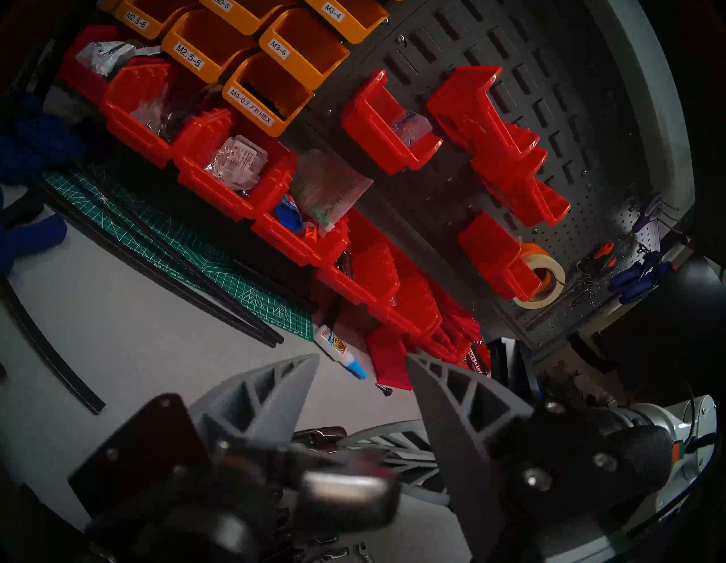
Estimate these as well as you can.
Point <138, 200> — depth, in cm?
Roughly 32.4 cm
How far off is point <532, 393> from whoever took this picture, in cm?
Roughly 14.1 cm
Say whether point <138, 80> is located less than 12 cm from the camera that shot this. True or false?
False
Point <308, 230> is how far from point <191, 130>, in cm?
Roughly 17.7 cm
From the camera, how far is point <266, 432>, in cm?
Roughly 7.9 cm
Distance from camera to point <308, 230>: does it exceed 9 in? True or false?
True
